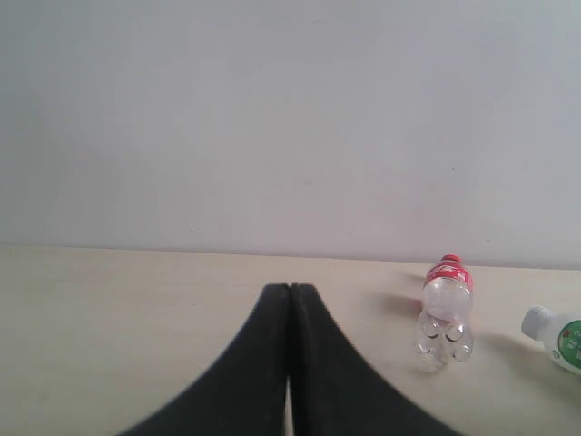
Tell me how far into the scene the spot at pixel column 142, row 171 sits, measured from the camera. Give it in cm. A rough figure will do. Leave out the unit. 68
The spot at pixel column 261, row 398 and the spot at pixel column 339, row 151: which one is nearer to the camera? spot at pixel column 261, row 398
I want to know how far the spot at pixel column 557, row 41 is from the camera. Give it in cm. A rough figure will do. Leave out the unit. 65
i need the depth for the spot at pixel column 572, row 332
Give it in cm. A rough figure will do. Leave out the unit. 47
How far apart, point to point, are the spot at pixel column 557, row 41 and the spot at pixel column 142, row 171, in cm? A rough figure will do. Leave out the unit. 64
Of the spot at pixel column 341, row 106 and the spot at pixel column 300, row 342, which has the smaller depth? spot at pixel column 300, row 342
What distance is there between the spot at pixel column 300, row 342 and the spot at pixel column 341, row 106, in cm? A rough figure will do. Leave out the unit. 60
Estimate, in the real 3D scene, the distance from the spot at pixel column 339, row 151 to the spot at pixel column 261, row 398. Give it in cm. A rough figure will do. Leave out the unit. 64
